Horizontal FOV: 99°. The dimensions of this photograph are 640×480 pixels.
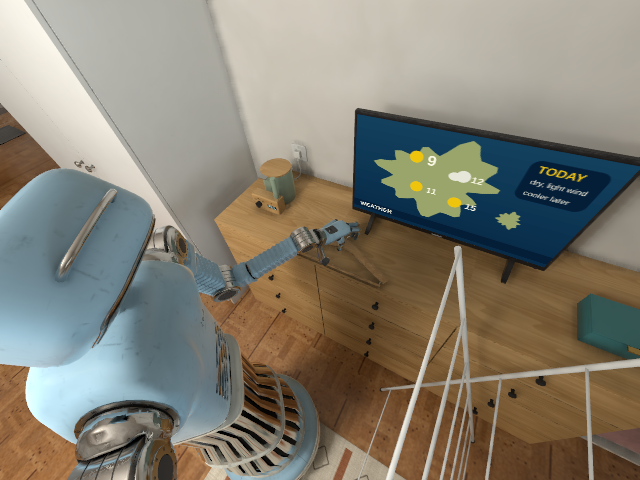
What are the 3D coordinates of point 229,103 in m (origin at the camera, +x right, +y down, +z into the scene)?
(-0.439, -0.662, 1.328)

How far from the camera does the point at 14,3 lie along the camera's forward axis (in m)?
0.709

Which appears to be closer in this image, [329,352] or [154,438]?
[154,438]

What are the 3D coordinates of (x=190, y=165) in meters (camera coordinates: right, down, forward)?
(-0.594, -0.342, 1.255)

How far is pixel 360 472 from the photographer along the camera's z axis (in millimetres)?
1230

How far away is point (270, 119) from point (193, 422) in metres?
1.239

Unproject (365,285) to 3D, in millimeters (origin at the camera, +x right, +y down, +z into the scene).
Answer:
(169, 169, 1020)

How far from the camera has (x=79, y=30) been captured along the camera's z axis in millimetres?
785

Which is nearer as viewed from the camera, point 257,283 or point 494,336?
point 494,336

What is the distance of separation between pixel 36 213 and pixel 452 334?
1072 mm

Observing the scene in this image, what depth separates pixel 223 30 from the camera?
1119 millimetres

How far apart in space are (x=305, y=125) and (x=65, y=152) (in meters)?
1.227

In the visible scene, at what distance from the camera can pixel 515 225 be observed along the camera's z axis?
87.8 cm

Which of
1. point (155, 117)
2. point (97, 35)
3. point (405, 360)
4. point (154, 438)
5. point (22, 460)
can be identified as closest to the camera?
point (154, 438)

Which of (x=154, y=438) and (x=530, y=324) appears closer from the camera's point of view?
(x=154, y=438)

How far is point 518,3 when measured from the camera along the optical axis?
670 mm

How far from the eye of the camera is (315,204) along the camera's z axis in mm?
1311

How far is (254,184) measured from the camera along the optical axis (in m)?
1.444

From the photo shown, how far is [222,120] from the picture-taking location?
1.326 metres

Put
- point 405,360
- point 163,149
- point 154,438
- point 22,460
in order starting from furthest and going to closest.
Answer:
point 22,460 > point 405,360 > point 163,149 > point 154,438

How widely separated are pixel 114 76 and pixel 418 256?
1.229 m

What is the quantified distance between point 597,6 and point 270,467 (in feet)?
5.321

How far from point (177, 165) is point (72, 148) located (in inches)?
21.77
